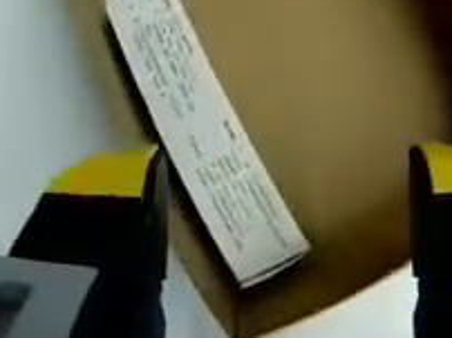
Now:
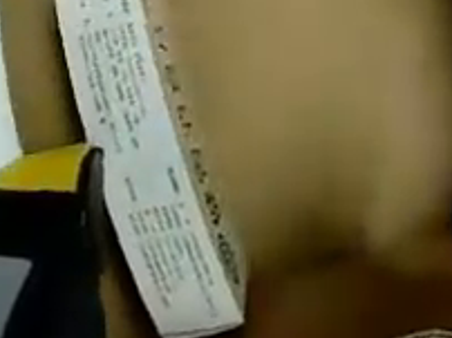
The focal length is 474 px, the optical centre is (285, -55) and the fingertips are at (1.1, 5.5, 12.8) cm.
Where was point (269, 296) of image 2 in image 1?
[325, 224]
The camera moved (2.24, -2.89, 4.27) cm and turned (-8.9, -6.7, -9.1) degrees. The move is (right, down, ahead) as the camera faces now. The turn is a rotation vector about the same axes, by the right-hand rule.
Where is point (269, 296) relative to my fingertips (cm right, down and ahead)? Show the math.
In image 1: (325, 224)
Lens distortion: too large to triangulate
Depth by eye ~ 14.2 cm
Right of the camera ~ -0.6 cm
Down from the camera ~ 13.2 cm
From the fingertips = (right, down, depth) - fingertips = (-0.6, 13.2, 14.2) - (1.1, 5.5, 12.8) = (-1.7, 7.7, 1.4) cm
Between the fingers? no
